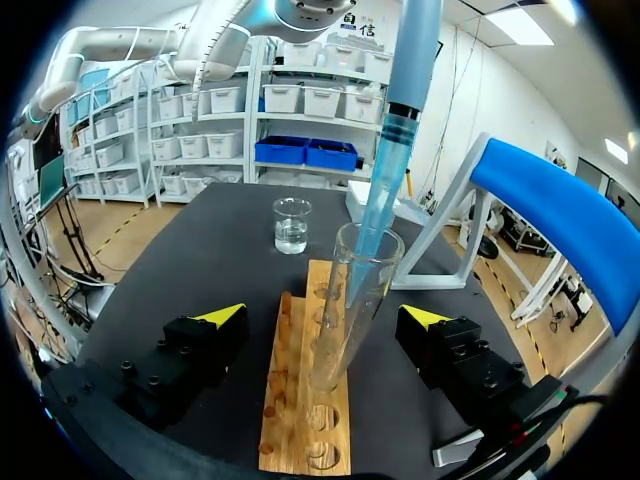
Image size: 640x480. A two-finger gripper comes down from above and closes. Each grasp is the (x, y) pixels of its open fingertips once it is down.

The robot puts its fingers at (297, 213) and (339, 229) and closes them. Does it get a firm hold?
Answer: No

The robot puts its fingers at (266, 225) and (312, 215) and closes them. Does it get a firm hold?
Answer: Yes

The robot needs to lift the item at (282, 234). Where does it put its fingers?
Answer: [[267, 220], [315, 222]]

